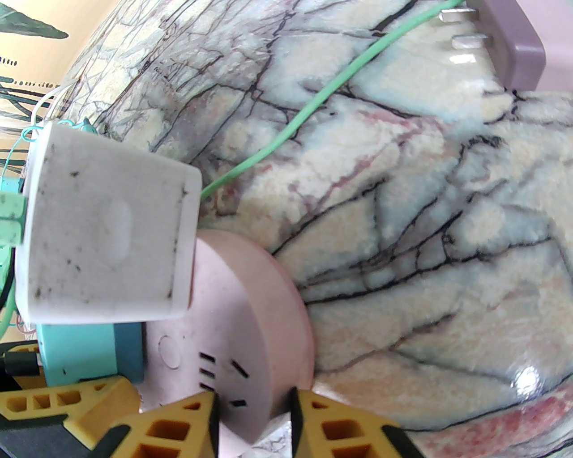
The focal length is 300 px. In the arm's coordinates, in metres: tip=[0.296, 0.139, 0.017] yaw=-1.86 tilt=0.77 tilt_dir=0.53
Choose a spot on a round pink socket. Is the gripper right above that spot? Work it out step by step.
Round pink socket: pixel (255, 313)
Spot straight below the gripper: (265, 381)
Offset right in the image ≈ 0.001 m
Offset up in the image ≈ 0.025 m
Image right, in the arm's axes = (cos(yaw), sin(yaw)) = (cos(-1.86), sin(-1.86)) = (-0.285, -0.958)
Image up, in the arm's axes = (-sin(yaw), cos(yaw)) = (0.958, -0.285)
Move = offset right * image right + offset up * image up = 0.001 * (-0.285, -0.958) + 0.025 * (0.958, -0.285) = (0.024, -0.008) m
Target = tip + move = (0.296, 0.139) + (0.024, -0.008) = (0.320, 0.131) m
Length of the move = sqrt(0.024^2 + (-0.008)^2) = 0.025 m
Lined up (within 0.02 m)? 0.025 >= 0.02, so no
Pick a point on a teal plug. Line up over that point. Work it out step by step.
Teal plug: pixel (80, 353)
Spot straight below the gripper: (265, 381)
Offset right in the image ≈ -0.057 m
Offset up in the image ≈ 0.004 m
Image right, in the arm's axes = (cos(yaw), sin(yaw)) = (cos(-1.86), sin(-1.86)) = (-0.285, -0.958)
Image up, in the arm's axes = (-sin(yaw), cos(yaw)) = (0.958, -0.285)
Move = offset right * image right + offset up * image up = -0.057 * (-0.285, -0.958) + 0.004 * (0.958, -0.285) = (0.020, 0.053) m
Target = tip + move = (0.296, 0.139) + (0.020, 0.053) = (0.316, 0.192) m
Length of the move = sqrt(0.020^2 + 0.053^2) = 0.057 m
Lined up to begin with (within 0.02 m)? 0.057 >= 0.02, so no
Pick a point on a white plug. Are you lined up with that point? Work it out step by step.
White plug: pixel (107, 237)
Spot straight below the gripper: (265, 381)
Offset right in the image ≈ -0.027 m
Offset up in the image ≈ 0.047 m
Image right, in the arm's axes = (cos(yaw), sin(yaw)) = (cos(-1.86), sin(-1.86)) = (-0.285, -0.958)
Image up, in the arm's axes = (-sin(yaw), cos(yaw)) = (0.958, -0.285)
Move = offset right * image right + offset up * image up = -0.027 * (-0.285, -0.958) + 0.047 * (0.958, -0.285) = (0.053, 0.012) m
Target = tip + move = (0.296, 0.139) + (0.053, 0.012) = (0.349, 0.151) m
Length of the move = sqrt(0.053^2 + 0.012^2) = 0.054 m
Lined up (within 0.02 m)? 0.054 >= 0.02, so no
